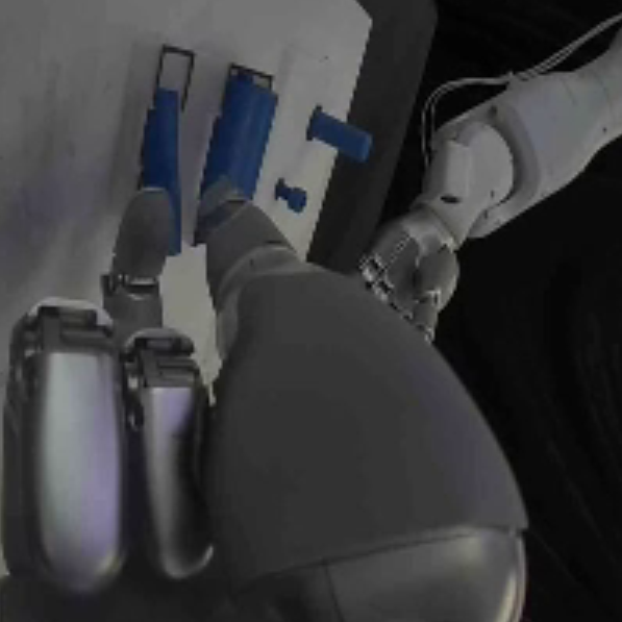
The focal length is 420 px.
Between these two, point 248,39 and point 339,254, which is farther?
point 339,254

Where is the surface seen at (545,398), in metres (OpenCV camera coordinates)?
(0.563, 0.167, 0.943)

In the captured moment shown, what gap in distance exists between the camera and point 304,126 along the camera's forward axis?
283mm

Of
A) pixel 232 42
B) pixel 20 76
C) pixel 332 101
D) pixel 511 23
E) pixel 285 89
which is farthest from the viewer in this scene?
pixel 511 23

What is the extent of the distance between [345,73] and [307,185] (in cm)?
8.3

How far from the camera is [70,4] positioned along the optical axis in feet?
0.316

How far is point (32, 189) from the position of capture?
0.360 ft

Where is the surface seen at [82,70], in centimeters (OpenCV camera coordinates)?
(-7.0, -6.2, 11.0)

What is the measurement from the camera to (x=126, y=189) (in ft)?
0.495

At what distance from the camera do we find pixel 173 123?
5.53 inches

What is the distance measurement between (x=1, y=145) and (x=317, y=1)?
210mm

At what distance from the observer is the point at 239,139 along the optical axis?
16.7 cm

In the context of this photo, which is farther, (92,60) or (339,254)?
(339,254)

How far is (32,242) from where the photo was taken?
117mm

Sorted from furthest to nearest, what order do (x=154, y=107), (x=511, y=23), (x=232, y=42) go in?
(x=511, y=23), (x=232, y=42), (x=154, y=107)

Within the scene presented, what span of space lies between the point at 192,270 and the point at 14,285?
11.3cm

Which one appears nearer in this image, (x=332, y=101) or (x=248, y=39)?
(x=248, y=39)

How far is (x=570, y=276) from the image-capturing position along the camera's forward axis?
0.970 m

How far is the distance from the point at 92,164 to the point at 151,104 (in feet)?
0.104

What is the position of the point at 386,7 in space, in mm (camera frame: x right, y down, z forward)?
(85, -237, 379)

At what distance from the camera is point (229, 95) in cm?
16.0

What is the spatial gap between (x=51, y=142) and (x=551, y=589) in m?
1.143

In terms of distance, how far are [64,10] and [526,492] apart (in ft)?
3.595
